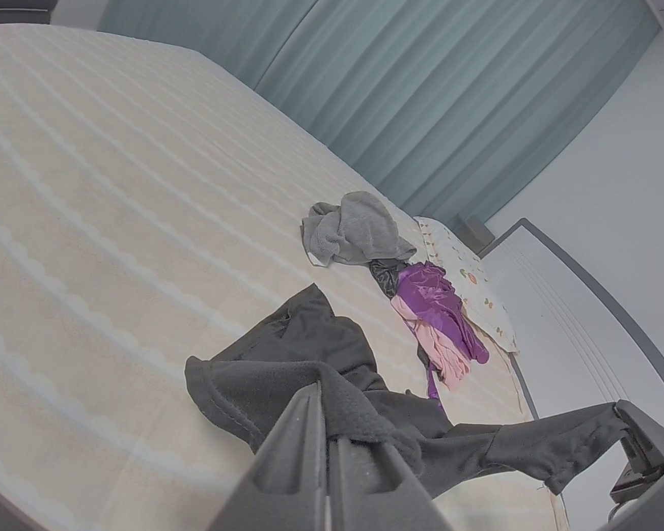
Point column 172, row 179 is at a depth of 0.36 metres.
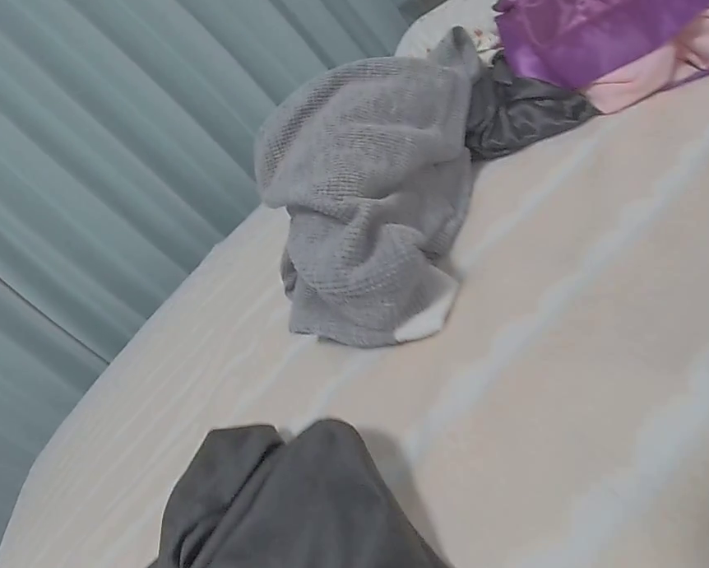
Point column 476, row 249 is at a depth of 0.24 metres.
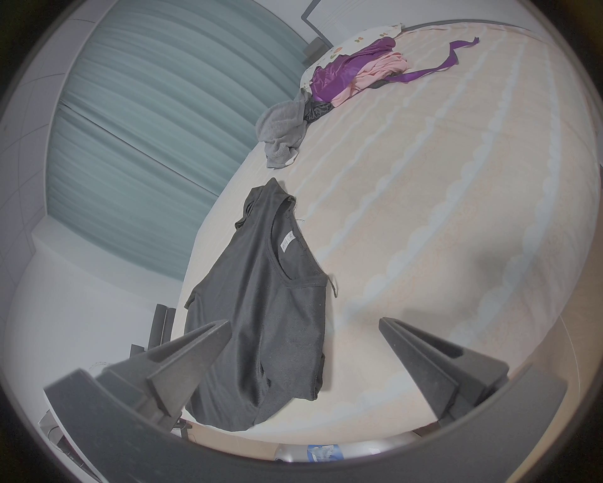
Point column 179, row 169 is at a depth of 1.26 metres.
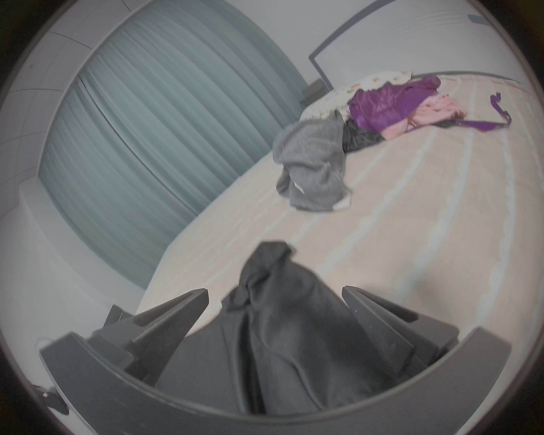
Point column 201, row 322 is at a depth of 0.22 metres.
